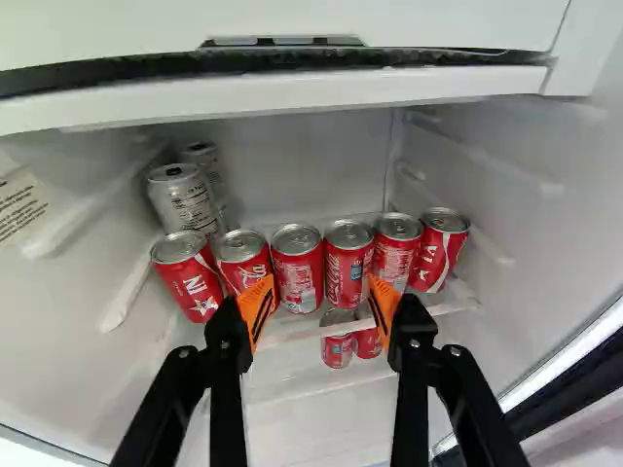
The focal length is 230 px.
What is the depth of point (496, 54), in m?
0.146
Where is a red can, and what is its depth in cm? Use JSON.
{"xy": [298, 269], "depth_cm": 24.0}
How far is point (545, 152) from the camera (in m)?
0.195
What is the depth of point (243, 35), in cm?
10.6
